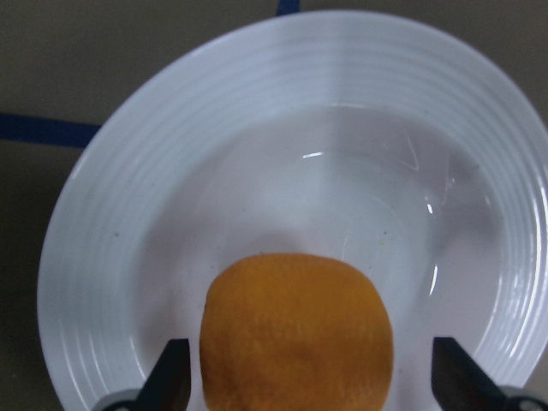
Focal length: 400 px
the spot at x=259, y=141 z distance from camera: 14.8 cm
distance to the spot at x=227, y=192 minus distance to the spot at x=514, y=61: -2.9 cm
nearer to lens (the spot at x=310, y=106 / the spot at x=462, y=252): the spot at x=310, y=106
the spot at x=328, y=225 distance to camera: 18.0 cm
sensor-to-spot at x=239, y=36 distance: 12.6 cm
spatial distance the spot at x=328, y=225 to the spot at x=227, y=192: 5.1 cm
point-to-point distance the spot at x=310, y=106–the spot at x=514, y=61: 11.0 cm
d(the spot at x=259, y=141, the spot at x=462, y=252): 11.2 cm
